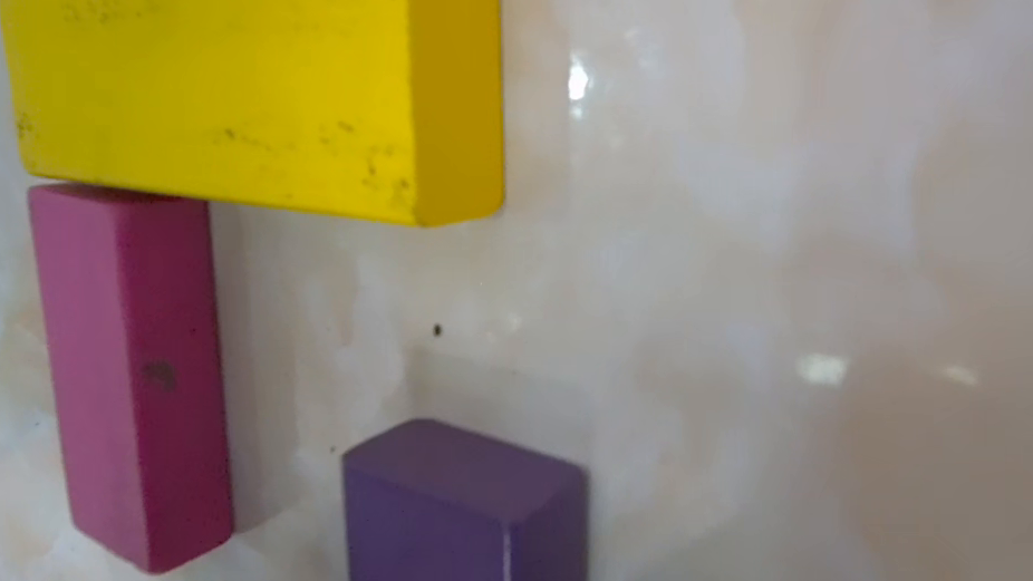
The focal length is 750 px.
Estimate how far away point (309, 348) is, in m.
0.122
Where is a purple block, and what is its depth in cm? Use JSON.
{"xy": [465, 514], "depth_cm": 8.3}
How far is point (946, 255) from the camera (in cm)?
7.2
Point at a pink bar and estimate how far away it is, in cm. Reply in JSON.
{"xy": [123, 244], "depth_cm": 11.6}
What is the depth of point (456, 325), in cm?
10.5
